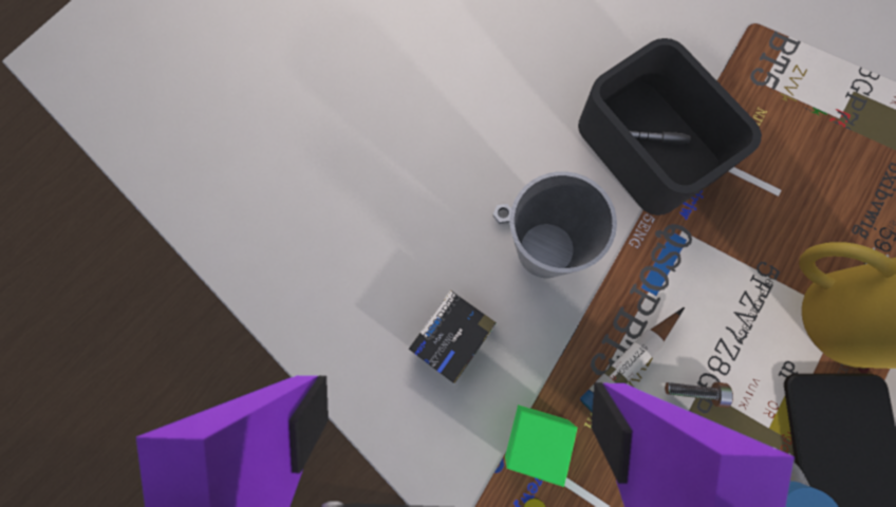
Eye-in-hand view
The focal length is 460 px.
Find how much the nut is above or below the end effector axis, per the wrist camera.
0.022m up.
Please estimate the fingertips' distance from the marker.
0.293m.
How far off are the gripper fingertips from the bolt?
0.326m.
